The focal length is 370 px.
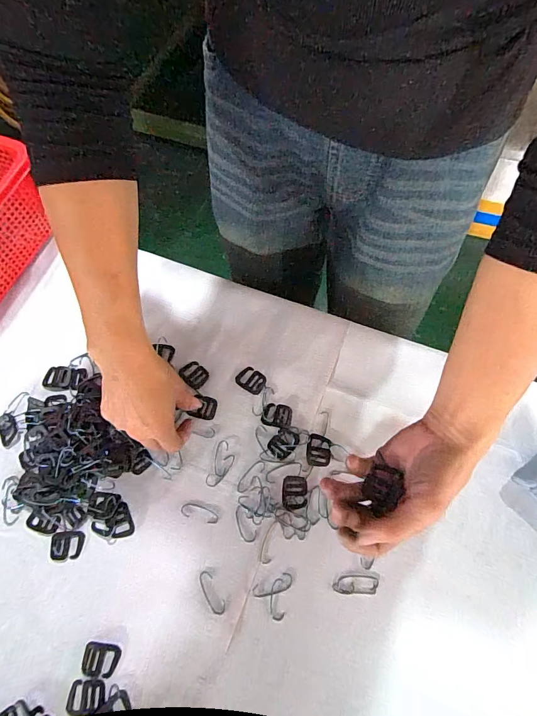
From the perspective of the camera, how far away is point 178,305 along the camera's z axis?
46.5cm

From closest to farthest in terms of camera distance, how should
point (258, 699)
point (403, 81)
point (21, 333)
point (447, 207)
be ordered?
point (403, 81)
point (258, 699)
point (447, 207)
point (21, 333)

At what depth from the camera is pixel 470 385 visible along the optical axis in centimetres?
28.2

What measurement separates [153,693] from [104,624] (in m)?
0.073

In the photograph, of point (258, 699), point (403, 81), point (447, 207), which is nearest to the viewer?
point (403, 81)

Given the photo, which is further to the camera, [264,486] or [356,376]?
[356,376]

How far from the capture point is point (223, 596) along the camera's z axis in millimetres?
353

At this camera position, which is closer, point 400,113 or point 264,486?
point 400,113

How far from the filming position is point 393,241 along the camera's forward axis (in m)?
0.407

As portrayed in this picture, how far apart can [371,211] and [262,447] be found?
272 millimetres

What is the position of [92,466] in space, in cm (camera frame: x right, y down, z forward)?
(-18.3, 11.2, 38.6)

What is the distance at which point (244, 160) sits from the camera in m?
0.390

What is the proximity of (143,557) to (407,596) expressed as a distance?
0.256m

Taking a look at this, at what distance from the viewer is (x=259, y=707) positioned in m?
0.323

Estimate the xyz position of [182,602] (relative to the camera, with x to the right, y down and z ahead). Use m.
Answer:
(-0.081, 0.231, 0.353)

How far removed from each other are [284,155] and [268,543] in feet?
1.253

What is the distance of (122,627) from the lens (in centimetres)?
34.7

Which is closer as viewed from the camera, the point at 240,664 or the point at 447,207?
the point at 240,664

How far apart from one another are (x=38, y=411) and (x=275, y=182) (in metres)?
0.366

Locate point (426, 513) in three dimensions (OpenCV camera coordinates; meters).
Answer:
(0.110, 0.108, 0.259)

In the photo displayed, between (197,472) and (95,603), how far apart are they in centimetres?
14.9

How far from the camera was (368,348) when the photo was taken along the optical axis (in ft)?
1.455

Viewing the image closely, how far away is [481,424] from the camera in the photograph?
276 mm
